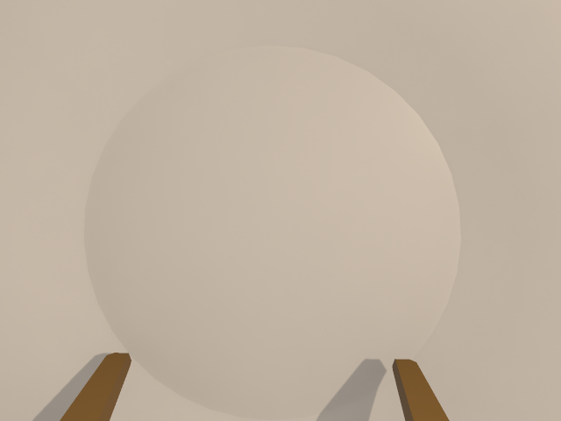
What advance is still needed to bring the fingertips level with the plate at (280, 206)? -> 3.3 cm
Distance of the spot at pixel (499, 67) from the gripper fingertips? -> 11.8 cm
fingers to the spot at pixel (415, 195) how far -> 7.6 cm
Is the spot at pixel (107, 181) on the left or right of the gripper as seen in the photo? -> left
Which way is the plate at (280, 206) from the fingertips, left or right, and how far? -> right 0.6 cm
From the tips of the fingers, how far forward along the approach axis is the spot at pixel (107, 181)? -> 3.7 cm
